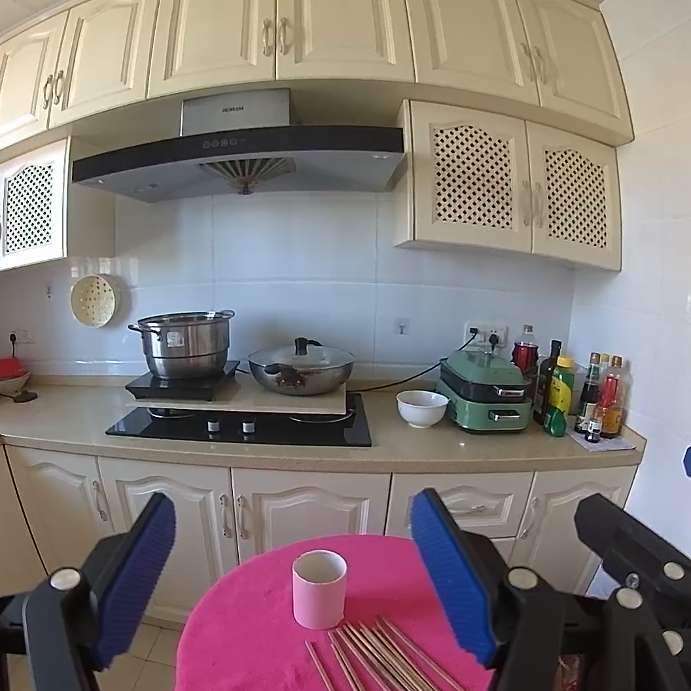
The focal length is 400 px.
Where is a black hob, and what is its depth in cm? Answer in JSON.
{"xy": [216, 426], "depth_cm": 107.4}
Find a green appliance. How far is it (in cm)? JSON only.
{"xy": [489, 394], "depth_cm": 98.2}
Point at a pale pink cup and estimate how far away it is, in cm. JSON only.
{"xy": [318, 572], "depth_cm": 57.5}
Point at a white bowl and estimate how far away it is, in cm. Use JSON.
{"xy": [420, 409], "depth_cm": 105.4}
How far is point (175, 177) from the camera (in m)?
1.01
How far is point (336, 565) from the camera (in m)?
0.56
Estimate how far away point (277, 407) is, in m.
1.06
